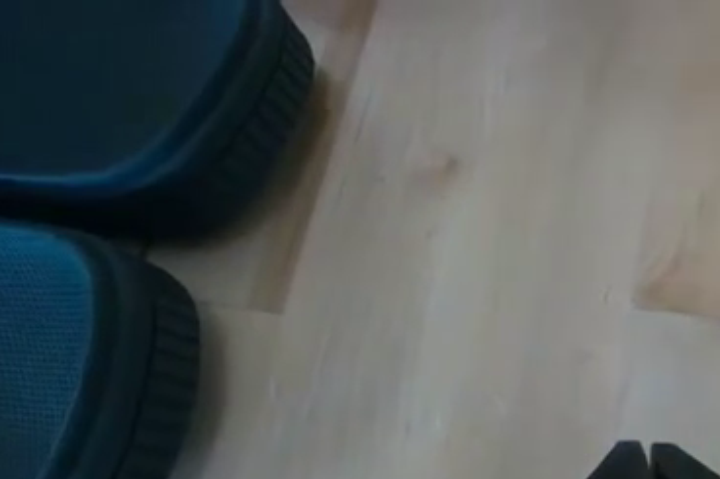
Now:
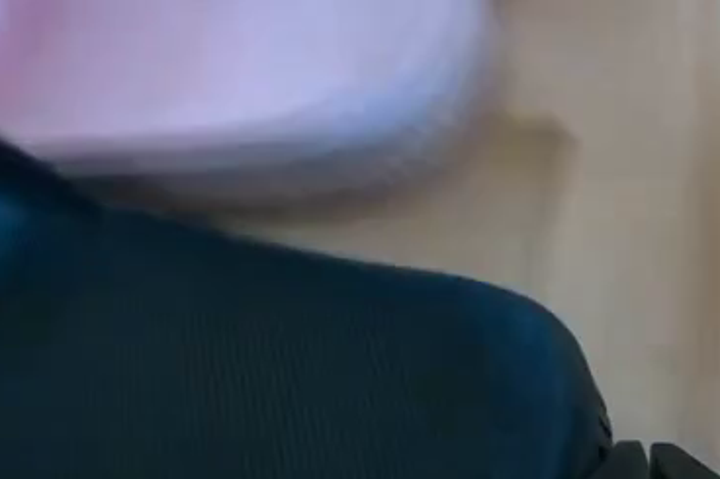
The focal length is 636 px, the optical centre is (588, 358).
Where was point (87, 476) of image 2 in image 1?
out of view
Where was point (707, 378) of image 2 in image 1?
[350, 37]
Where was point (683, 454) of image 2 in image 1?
on the gripper
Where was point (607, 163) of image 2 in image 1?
out of view
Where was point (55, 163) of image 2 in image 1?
out of view
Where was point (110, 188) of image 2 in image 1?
out of view
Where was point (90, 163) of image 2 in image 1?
out of view
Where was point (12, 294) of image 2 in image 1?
out of view
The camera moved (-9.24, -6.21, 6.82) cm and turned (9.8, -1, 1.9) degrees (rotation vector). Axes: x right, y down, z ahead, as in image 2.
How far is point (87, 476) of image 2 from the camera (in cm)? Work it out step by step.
In image 1: out of view, so can't triangulate
Estimated depth ≈ 11.5 cm
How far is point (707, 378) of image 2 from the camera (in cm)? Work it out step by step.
In image 1: (350, 37)
Lens distortion: small
Without the rotation = (350, 37) rotated by (-9.8, 1, -1.9) degrees = (370, 172)
Parallax in x = 370 − 707 = -337 px
Pixels from centre = 370 − 588 = -218 px
Depth = (focal length × move right − pixels from centre × move ahead) ÷ parallax = (636 × (-9.24) − (-218) × 6.82) ÷ (-337) = (-5876.64 − (-1486.76)) ÷ (-337) = -4389.88 ÷ (-337) = 13.0 cm
